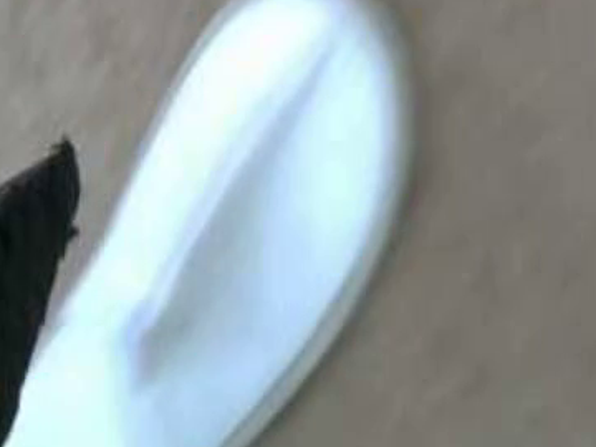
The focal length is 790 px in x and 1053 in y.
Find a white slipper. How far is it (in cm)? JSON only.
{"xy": [240, 249], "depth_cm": 29.8}
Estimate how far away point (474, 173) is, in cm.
29.4
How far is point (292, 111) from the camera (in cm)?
29.5
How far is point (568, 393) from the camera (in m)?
0.273
